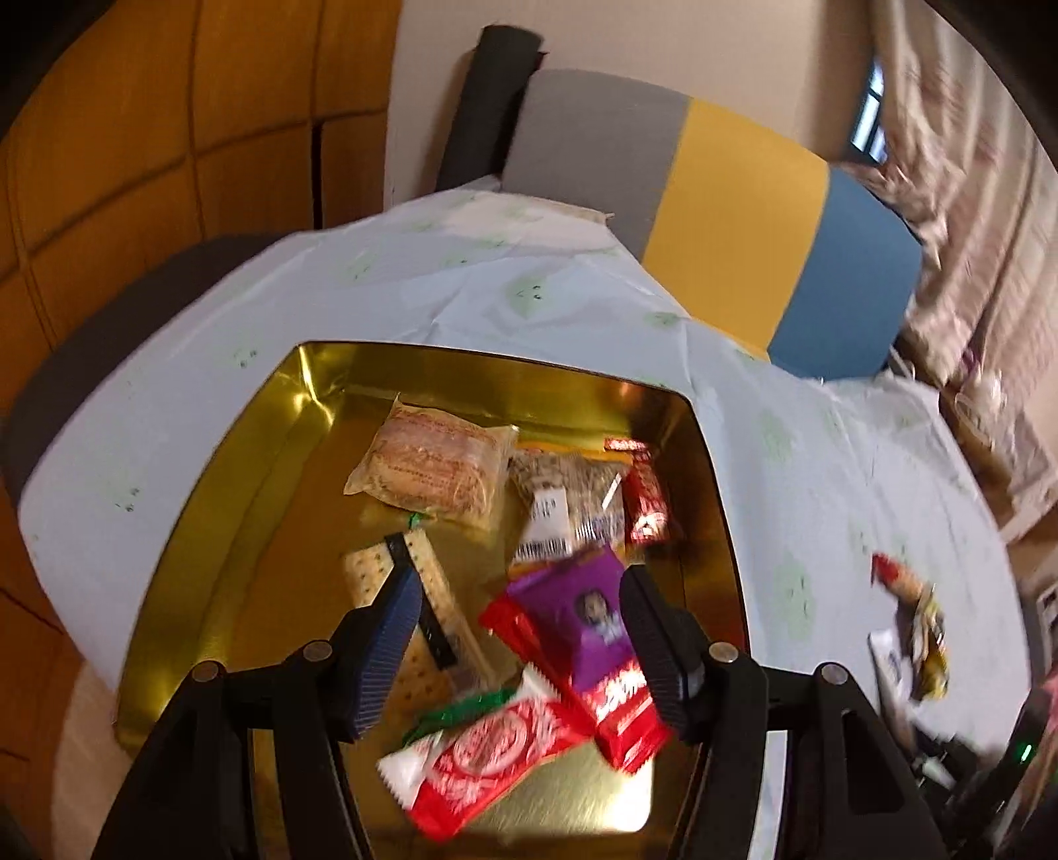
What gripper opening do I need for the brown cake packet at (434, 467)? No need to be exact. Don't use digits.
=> eight centimetres
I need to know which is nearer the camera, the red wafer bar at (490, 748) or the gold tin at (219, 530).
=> the red wafer bar
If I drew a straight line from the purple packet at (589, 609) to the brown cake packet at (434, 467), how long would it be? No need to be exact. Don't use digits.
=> twelve centimetres
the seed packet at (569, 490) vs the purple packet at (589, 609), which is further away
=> the seed packet
